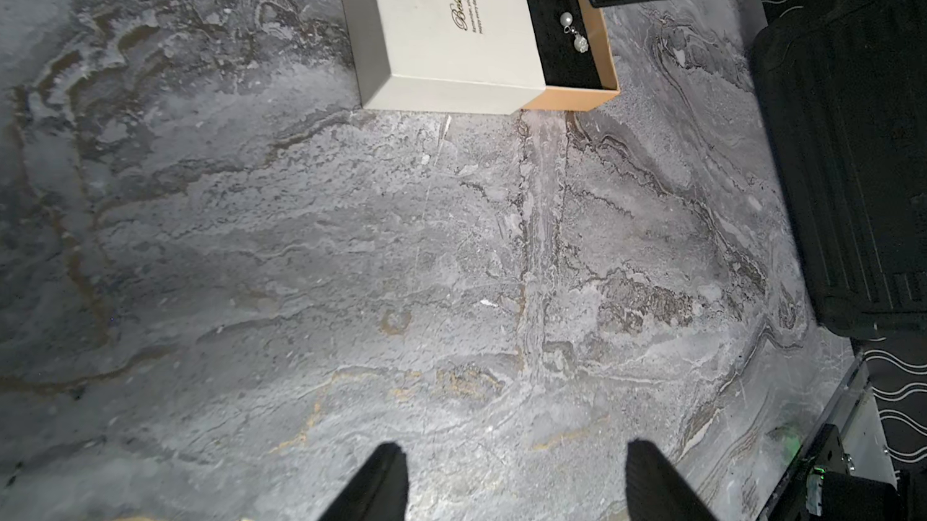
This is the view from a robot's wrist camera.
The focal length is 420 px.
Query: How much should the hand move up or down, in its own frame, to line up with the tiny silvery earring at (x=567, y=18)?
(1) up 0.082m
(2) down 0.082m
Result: (1)
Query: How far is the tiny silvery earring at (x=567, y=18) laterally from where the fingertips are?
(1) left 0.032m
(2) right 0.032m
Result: (2)
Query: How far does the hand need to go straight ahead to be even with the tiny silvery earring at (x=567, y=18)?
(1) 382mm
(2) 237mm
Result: (2)
